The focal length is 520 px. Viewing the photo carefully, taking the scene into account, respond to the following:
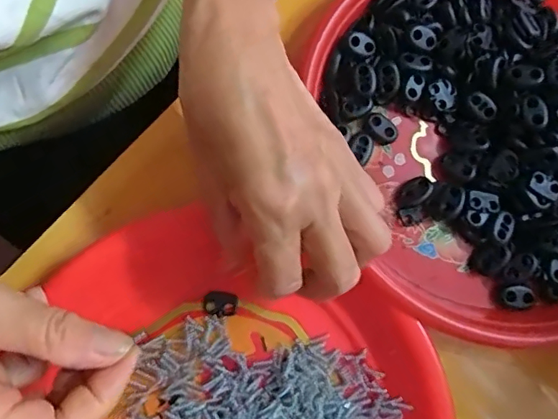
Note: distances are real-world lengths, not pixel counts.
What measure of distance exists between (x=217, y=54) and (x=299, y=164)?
0.194ft

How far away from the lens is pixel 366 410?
1.002 ft

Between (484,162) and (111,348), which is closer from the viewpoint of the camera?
(111,348)

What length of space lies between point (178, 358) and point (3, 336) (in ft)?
0.347

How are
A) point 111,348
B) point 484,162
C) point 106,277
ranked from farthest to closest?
point 484,162 → point 106,277 → point 111,348

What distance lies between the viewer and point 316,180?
221 millimetres

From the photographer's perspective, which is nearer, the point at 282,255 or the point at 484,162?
the point at 282,255

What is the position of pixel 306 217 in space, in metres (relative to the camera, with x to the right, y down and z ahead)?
(0.012, 0.002, 0.226)

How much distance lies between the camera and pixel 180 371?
11.64 inches

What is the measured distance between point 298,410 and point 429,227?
0.125 m

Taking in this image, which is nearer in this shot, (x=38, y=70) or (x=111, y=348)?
(x=111, y=348)

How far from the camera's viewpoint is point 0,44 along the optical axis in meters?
0.246

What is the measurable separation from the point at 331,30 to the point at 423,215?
123 millimetres

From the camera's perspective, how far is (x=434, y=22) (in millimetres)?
315

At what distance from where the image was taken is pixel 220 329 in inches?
11.80

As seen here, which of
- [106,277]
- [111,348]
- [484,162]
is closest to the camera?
[111,348]

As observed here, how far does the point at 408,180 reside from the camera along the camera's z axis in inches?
12.58

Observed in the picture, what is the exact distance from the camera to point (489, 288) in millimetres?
319

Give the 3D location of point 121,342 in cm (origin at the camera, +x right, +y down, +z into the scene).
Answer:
(-6.7, 5.4, 23.0)

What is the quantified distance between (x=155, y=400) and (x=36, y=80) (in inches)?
7.61

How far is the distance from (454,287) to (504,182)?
6.7 cm

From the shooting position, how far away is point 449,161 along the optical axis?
0.322m

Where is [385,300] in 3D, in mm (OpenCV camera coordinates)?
(56, 46, 294)
